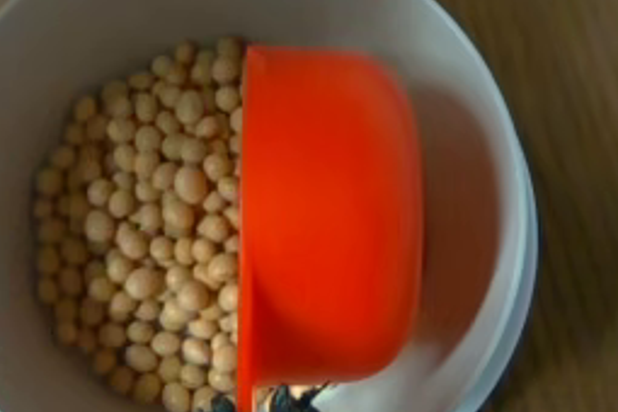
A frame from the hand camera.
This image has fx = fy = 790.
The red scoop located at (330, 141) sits five inches from the camera.
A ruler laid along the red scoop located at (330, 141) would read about two inches.
